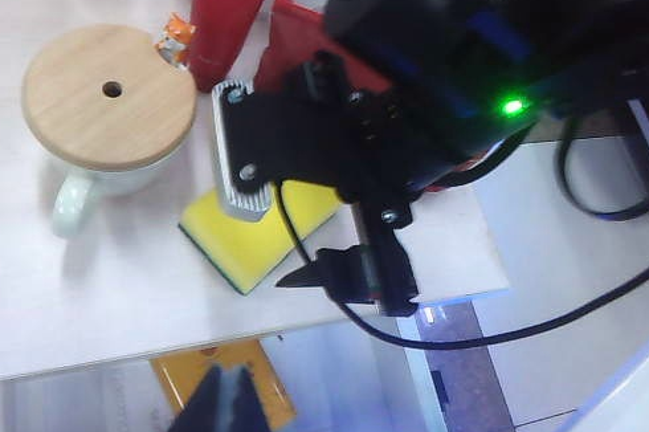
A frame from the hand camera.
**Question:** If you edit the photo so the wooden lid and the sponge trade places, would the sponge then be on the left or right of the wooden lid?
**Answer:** left

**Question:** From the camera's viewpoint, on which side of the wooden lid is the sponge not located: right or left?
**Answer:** left

